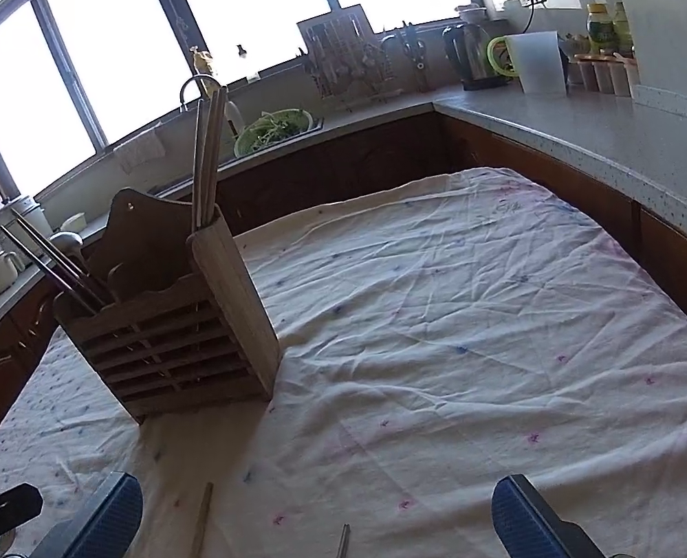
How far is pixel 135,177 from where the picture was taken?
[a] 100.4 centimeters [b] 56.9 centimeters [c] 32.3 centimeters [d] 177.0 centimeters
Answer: d
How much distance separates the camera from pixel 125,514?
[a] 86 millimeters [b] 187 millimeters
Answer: a
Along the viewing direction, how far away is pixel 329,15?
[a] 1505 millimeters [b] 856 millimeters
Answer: a
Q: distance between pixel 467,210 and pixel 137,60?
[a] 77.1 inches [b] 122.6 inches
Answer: a
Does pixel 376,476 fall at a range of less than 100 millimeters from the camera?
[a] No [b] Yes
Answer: a
